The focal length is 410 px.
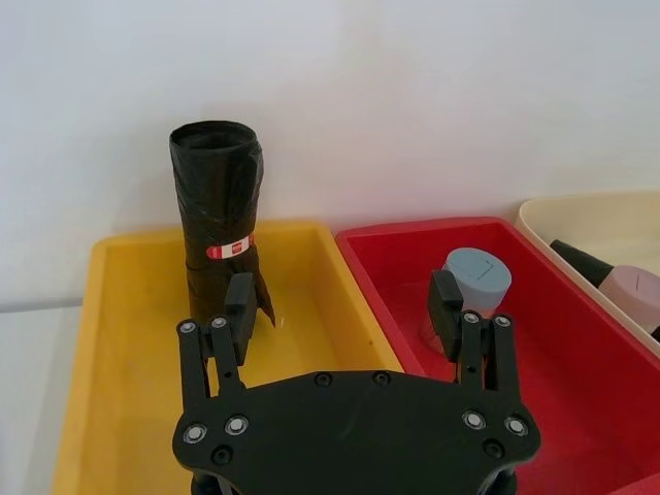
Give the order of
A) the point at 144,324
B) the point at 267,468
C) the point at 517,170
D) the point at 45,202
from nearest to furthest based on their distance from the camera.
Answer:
the point at 267,468 → the point at 45,202 → the point at 144,324 → the point at 517,170

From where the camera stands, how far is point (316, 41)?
26.6 cm

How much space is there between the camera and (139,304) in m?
0.344

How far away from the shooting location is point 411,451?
104mm

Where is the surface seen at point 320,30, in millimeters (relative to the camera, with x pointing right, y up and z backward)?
(-6, 142, -263)

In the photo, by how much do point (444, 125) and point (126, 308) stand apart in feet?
0.993

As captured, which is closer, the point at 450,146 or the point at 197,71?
the point at 197,71

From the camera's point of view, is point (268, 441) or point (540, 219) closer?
point (268, 441)

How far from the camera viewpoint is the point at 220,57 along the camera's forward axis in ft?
0.862

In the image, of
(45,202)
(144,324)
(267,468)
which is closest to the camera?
(267,468)

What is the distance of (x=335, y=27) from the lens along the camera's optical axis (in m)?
0.264

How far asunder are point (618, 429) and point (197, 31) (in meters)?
0.417

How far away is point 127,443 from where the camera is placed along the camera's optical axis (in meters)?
0.256

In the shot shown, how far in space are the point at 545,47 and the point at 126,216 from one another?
0.360 meters

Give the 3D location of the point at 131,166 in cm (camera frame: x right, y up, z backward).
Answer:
(-14.4, 6.0, -29.5)

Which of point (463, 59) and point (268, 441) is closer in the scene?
point (268, 441)

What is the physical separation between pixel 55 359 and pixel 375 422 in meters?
0.303

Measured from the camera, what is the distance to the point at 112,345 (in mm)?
281

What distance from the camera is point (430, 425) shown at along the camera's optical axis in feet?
0.355

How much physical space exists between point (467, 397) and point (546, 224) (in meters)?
0.389

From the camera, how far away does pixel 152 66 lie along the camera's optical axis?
25.7 centimetres

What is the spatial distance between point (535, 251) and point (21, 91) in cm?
41.8

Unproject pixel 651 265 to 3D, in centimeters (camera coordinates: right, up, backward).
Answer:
(42.5, -2.2, -53.0)
